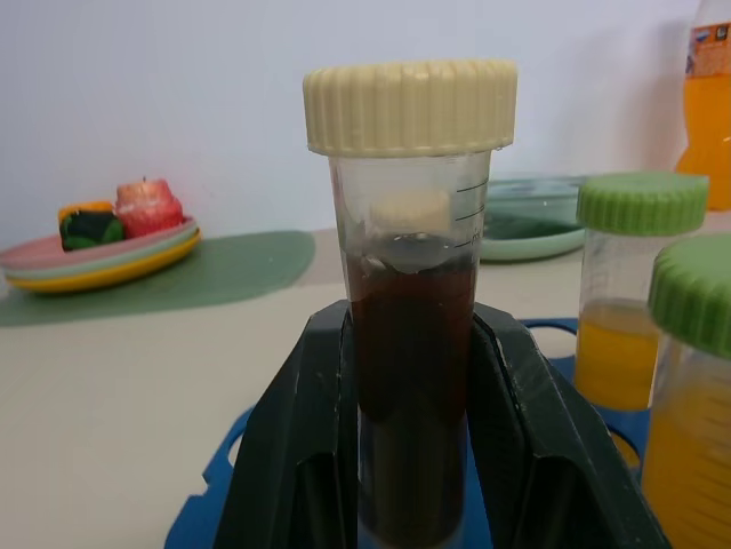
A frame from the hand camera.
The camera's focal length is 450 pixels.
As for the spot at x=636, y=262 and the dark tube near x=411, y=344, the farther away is the spot at x=636, y=262.
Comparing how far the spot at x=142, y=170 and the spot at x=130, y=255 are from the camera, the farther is the spot at x=142, y=170.
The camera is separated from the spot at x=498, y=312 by 0.084 meters.
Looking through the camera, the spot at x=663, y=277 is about 0.083 meters away.
